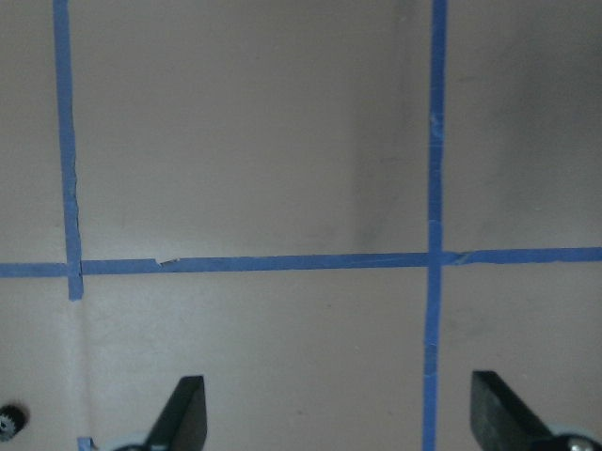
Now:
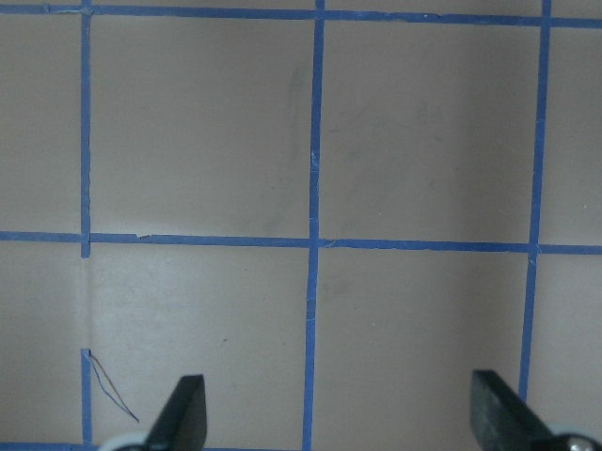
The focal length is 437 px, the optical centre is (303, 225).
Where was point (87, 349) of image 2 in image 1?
[88, 439]
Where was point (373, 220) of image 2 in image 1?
[528, 219]
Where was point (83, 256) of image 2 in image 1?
[72, 296]
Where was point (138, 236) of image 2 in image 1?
[159, 262]
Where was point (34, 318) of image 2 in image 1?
[2, 396]
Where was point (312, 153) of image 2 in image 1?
[433, 117]
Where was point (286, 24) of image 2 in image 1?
out of view
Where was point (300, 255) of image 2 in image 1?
[414, 278]
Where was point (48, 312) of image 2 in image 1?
[24, 385]
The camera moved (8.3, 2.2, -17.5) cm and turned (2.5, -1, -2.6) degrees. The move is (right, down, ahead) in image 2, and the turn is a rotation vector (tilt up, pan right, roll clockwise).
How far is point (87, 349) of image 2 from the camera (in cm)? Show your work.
Same point in image 1: (88, 439)
Lens distortion: small
Without the rotation = (88, 439) rotated by (-2.5, 1, 2.6) degrees = (83, 451)
Parallax in y = 451 - 349 = 102 px
Pixels from centre = 451 - 225 = 226 px
Depth = (focal length × move down - pixels from centre × move ahead) / parallax = (437 × 2.2 - 226 × (-17.5)) / 102 = (961.4 - (-3955)) / 102 = 4916.4 / 102 = 48.2 cm
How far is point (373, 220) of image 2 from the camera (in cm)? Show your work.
Same point in image 1: (528, 219)
Lens distortion: small
Without the rotation = (528, 219) rotated by (-2.5, 1, 2.6) degrees = (538, 249)
Parallax in x = 538 - 373 = 165 px
Pixels from centre = 538 - 303 = 235 px
Depth = (focal length × move right - pixels from centre × move ahead) / parallax = (437 × 8.3 - 235 × (-17.5)) / 165 = (3627.1 - (-4112.5)) / 165 = 7739.6 / 165 = 46.9 cm
